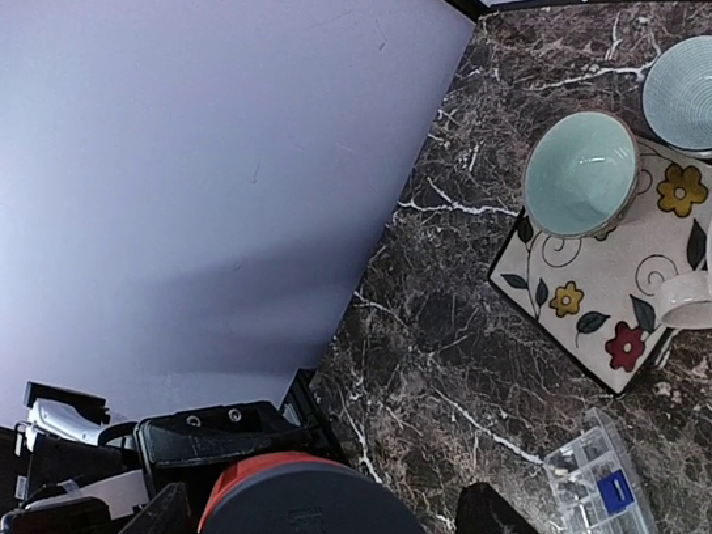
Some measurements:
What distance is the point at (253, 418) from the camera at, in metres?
approximately 0.182 metres
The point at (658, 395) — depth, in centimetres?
approximately 29.5 centimetres
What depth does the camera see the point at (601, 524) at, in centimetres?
approximately 29.0 centimetres
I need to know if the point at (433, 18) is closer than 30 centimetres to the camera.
nope
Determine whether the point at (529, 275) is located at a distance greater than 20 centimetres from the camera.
yep
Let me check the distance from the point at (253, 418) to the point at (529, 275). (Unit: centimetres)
approximately 34.2 centimetres
